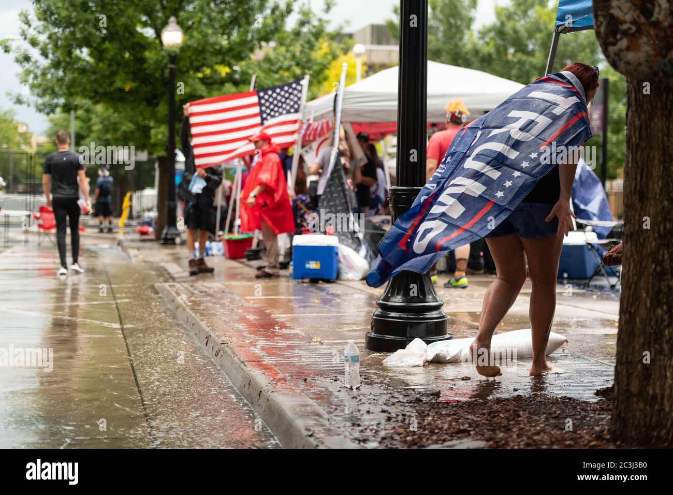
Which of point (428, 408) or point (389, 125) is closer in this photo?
point (428, 408)

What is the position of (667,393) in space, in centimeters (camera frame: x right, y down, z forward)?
(140, 62, 369)

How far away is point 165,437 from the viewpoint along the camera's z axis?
463cm

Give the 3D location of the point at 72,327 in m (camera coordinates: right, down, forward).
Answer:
(-2.52, 0.76, 8.34)

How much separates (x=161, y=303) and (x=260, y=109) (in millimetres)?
5053

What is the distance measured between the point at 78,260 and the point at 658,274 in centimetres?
1405

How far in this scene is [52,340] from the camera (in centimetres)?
758

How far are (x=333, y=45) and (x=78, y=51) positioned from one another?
698 centimetres

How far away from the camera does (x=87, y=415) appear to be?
5.10 meters

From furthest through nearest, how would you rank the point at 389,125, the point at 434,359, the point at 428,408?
the point at 389,125, the point at 434,359, the point at 428,408

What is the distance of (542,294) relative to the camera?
525 centimetres

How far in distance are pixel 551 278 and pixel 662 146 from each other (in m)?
1.63

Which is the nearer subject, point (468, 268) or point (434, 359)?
point (434, 359)

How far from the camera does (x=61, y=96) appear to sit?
22484 millimetres

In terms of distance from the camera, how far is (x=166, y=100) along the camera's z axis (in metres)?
22.8

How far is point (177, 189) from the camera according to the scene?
27.1 m

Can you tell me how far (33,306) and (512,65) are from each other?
3850cm

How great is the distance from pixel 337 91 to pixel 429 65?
2293mm

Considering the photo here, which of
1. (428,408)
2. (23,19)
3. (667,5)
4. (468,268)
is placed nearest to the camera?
(667,5)

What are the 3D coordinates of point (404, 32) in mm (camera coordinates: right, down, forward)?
(501, -1594, 6469)

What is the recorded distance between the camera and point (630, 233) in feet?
12.5

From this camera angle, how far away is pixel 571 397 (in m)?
4.88

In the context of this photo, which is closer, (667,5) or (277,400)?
(667,5)
